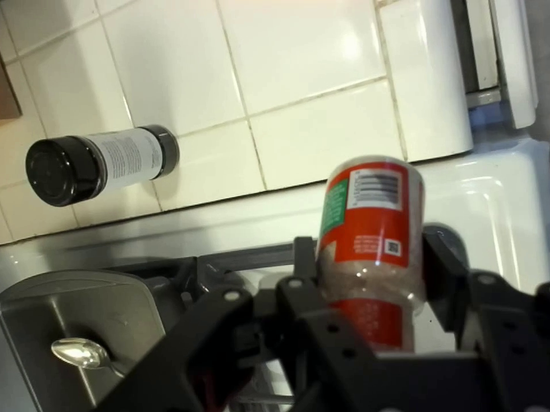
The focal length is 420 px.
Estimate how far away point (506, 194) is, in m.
0.271
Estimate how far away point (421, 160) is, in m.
0.292
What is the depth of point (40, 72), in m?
0.399
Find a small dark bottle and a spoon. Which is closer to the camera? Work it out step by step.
Small dark bottle: pixel (79, 166), depth: about 27.2 cm
Spoon: pixel (77, 351), depth: about 43.5 cm
Comparison: 27.2 < 43.5
Answer: small dark bottle
